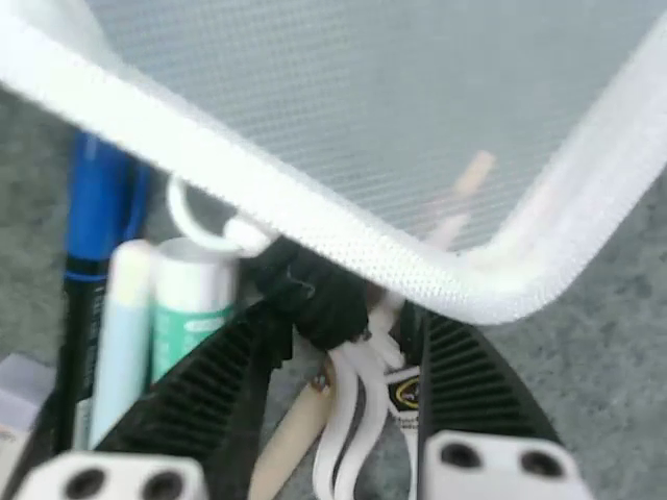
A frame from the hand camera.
> Check which of the point at <412, 263> and the point at <269, 418> is farther from the camera.
The point at <269, 418>.
> Check which of the point at <486, 419> and the blue pen seen at <99, 223> is farther from the camera.
The blue pen seen at <99, 223>.
> Check which of the point at <73, 191> and the point at <637, 321> is farther from the camera.
The point at <637, 321>.
